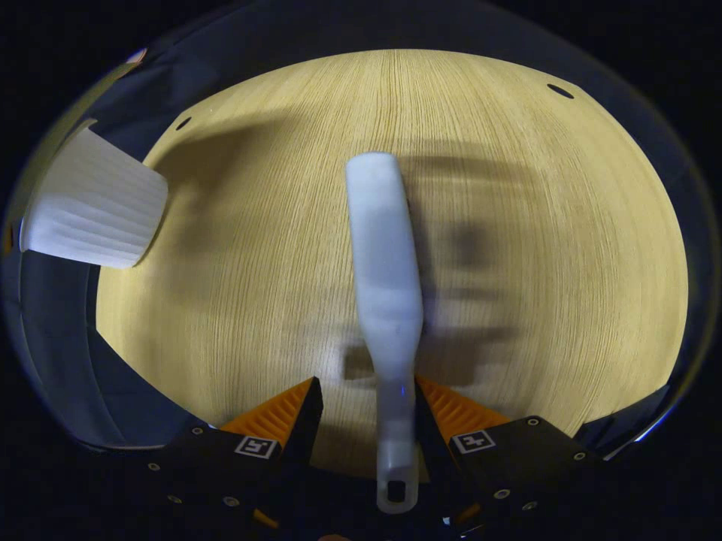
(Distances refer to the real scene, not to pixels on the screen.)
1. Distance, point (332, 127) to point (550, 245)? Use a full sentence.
The distance of point (332, 127) from point (550, 245) is about 0.237 m.
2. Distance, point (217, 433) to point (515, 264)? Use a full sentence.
The distance of point (217, 433) from point (515, 264) is about 0.205 m.
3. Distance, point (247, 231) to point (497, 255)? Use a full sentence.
The distance of point (247, 231) from point (497, 255) is about 0.210 m.
